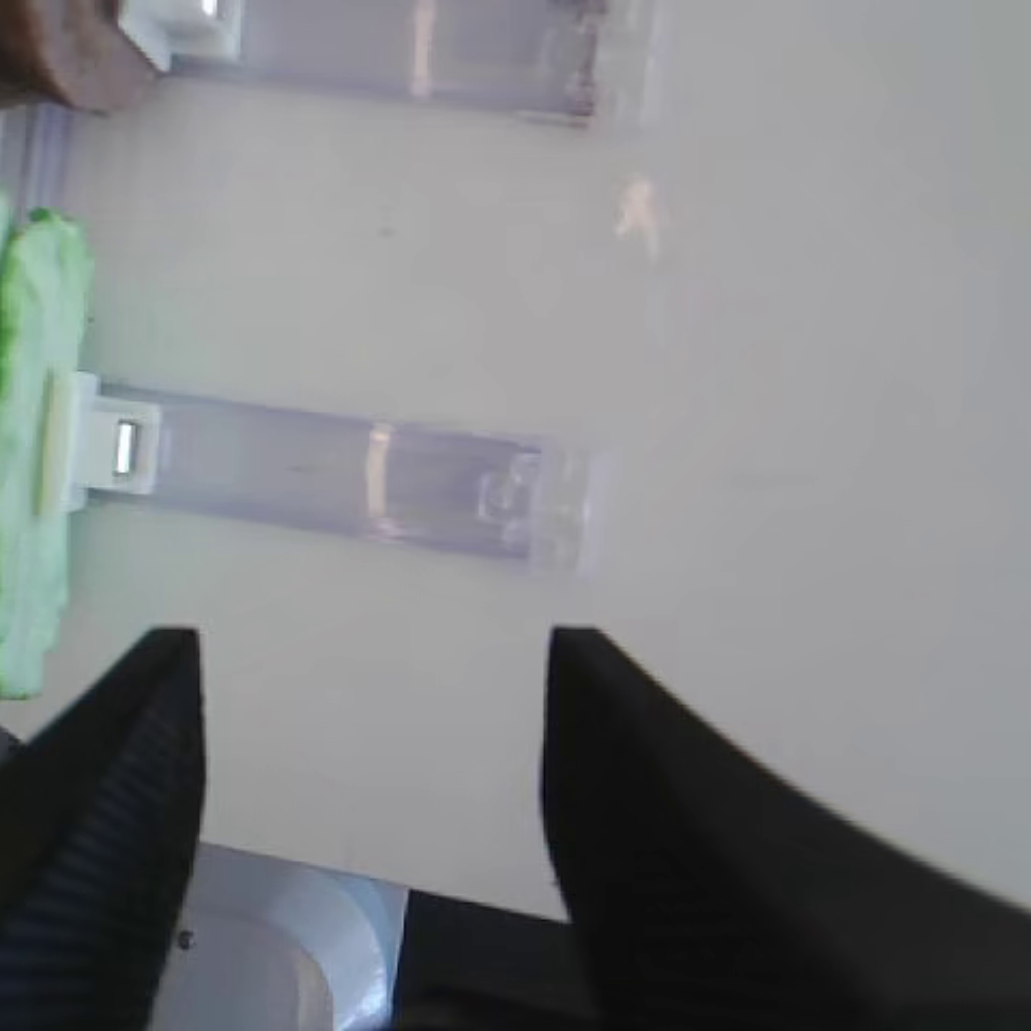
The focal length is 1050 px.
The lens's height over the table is 11.8 inches.
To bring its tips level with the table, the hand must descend 7.2 inches.
